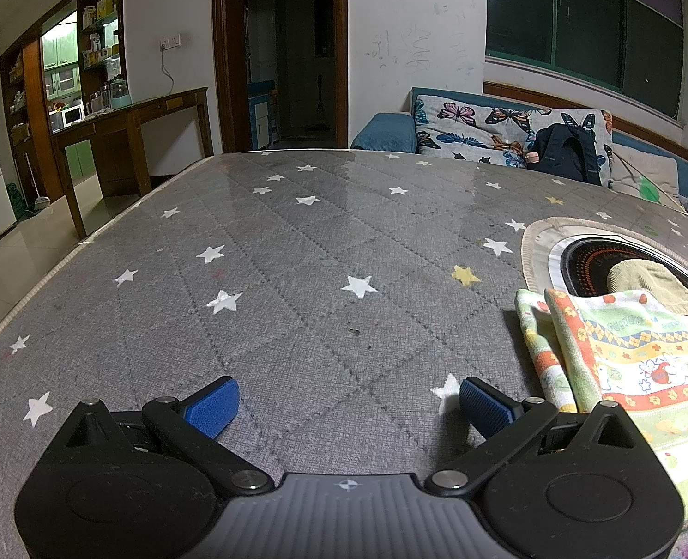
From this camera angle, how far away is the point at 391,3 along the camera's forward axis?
4.790 feet

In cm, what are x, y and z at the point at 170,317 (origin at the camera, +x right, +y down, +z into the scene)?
(-11.4, 2.4, 20.6)

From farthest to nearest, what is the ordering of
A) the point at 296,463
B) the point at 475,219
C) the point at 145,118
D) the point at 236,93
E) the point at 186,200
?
the point at 236,93 → the point at 145,118 → the point at 186,200 → the point at 475,219 → the point at 296,463

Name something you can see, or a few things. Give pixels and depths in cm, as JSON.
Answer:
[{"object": "counter", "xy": [302, 258], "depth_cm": 25.9}]

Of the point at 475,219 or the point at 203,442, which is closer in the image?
the point at 203,442

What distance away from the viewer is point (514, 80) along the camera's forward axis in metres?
1.86

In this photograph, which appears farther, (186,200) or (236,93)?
(236,93)

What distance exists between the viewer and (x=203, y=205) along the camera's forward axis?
359 millimetres

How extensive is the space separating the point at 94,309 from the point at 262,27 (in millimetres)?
4207

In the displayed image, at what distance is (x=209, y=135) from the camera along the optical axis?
2.10 m

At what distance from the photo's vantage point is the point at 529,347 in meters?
0.17

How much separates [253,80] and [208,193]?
3791mm

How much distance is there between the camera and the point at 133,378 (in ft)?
0.53

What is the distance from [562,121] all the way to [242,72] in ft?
6.67

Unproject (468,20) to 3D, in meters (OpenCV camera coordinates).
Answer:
(0.684, -1.475, 1.437)

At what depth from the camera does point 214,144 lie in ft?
7.04

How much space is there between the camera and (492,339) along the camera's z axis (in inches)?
7.28

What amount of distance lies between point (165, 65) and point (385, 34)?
59.27 inches
